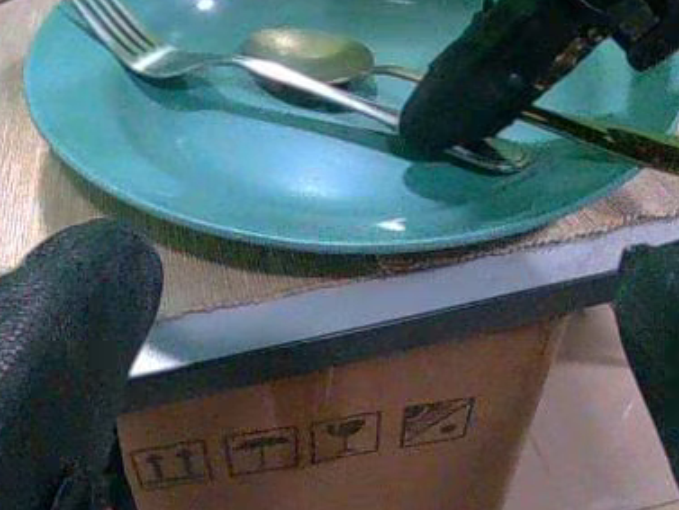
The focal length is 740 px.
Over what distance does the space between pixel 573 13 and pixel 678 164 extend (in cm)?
5.8

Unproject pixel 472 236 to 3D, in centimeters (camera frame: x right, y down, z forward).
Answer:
(3.4, -0.5, 19.0)

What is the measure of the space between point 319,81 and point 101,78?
7.9 centimetres

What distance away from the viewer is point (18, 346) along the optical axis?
0.223ft

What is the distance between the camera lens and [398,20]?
0.31 meters

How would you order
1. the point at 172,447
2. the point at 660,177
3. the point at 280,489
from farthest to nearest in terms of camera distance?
the point at 280,489, the point at 172,447, the point at 660,177

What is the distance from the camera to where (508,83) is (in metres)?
0.22

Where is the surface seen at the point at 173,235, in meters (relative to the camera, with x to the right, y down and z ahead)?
(-0.050, -0.006, 0.223)

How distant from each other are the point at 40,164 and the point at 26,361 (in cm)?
20.7

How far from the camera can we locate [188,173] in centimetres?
23.7

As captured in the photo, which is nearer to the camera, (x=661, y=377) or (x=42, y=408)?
(x=42, y=408)

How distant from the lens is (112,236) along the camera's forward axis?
92 mm

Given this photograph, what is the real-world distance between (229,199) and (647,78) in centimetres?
15.3

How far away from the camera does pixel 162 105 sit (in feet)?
0.87

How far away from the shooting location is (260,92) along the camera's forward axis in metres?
0.28

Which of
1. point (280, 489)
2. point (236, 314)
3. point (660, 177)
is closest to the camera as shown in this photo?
point (236, 314)

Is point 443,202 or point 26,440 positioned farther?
point 443,202

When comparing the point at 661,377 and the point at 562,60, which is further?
the point at 562,60

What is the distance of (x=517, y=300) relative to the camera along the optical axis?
0.21 metres

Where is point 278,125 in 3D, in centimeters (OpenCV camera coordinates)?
(-2.3, -4.7, 26.8)

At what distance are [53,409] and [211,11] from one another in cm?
26.7

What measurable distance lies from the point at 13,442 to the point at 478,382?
0.44 meters

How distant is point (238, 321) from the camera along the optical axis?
0.673 feet
